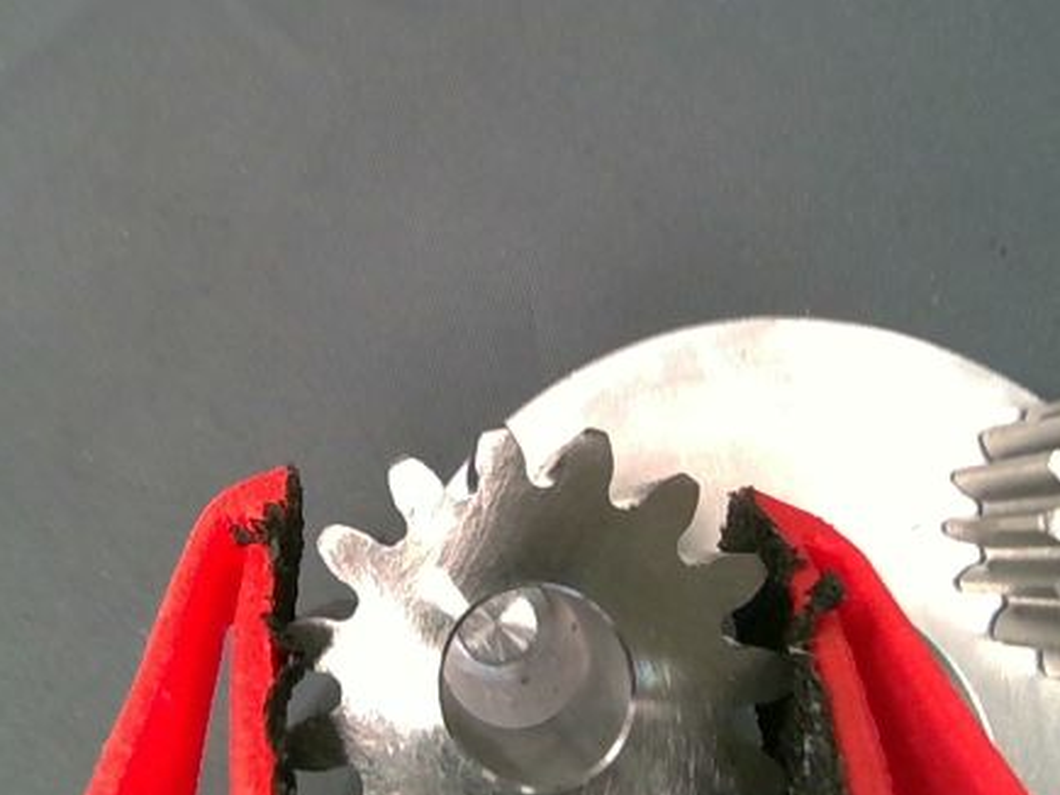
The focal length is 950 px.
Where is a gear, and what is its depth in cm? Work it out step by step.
Location: (547, 691)
Edge pixels: (298, 643), (732, 643)
Apparent size = 732 - 298 = 434 px
Real size ≈ 3.5 cm
Distance from the camera = focal length * real size / apparent size = 950 * 3.5 / 434 = 7.7 cm
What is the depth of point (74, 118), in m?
0.18
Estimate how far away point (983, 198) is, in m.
0.17
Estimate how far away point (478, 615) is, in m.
0.08
